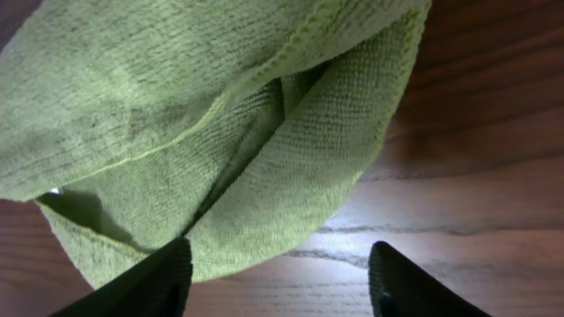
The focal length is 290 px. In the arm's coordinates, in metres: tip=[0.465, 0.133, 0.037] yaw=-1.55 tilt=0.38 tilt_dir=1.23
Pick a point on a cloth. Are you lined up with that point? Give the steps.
Cloth: at (198, 110)
Where the gripper would land: (301, 224)
Gap right in the image ≈ -0.049 m
Gap up in the image ≈ 0.043 m
Image right, in the arm's axes = (cos(yaw), sin(yaw)) = (cos(-1.55), sin(-1.55)) = (0.021, -1.000)
Image up, in the arm's axes = (-sin(yaw), cos(yaw)) = (1.000, 0.021)
Move = gap right × image right + gap up × image up = -0.049 × (0.021, -1.000) + 0.043 × (1.000, 0.021) = (0.042, 0.050) m
Goal = tip + move = (0.465, 0.133) + (0.042, 0.050) = (0.507, 0.183) m
Length of the move = √(0.042² + 0.050²) = 0.065 m
Lined up (within 0.02 m)? 0.065 ≥ 0.02, so no
